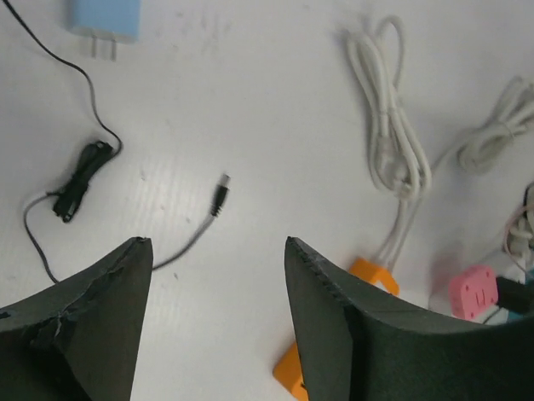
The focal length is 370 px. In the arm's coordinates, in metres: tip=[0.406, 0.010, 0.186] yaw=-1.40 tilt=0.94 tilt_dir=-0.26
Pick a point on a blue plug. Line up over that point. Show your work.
Blue plug: pixel (104, 10)
Going straight down, the gripper lands at: (118, 214)
Error right in the picture ≈ -0.019 m
Error up in the picture ≈ 0.133 m
Picture right, in the arm's axes = (cos(yaw), sin(yaw)) = (cos(-1.40), sin(-1.40)) = (0.170, -0.985)
Picture up, in the arm's axes = (-sin(yaw), cos(yaw)) = (0.985, 0.170)
Move = error right × picture right + error up × picture up = -0.019 × (0.170, -0.985) + 0.133 × (0.985, 0.170) = (0.128, 0.041) m
Goal = tip + move = (0.406, 0.010) + (0.128, 0.041) = (0.534, 0.051) m
Distance to move = √(0.128² + 0.041²) = 0.134 m
Lined up before the move (within 0.02 m)? 0.134 ≥ 0.02, so no
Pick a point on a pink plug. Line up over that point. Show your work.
Pink plug: pixel (473, 286)
Going straight down, the gripper lands at: (118, 214)
Error right in the picture ≈ 0.404 m
Error up in the picture ≈ -0.098 m
Picture right, in the arm's axes = (cos(yaw), sin(yaw)) = (cos(-1.40), sin(-1.40)) = (0.170, -0.985)
Picture up, in the arm's axes = (-sin(yaw), cos(yaw)) = (0.985, 0.170)
Move = error right × picture right + error up × picture up = 0.404 × (0.170, -0.985) + (-0.098) × (0.985, 0.170) = (-0.028, -0.415) m
Goal = tip + move = (0.406, 0.010) + (-0.028, -0.415) = (0.378, -0.405) m
Distance to move = √((-0.028)² + (-0.415)²) = 0.416 m
Lined up before the move (within 0.02 m)? 0.416 ≥ 0.02, so no
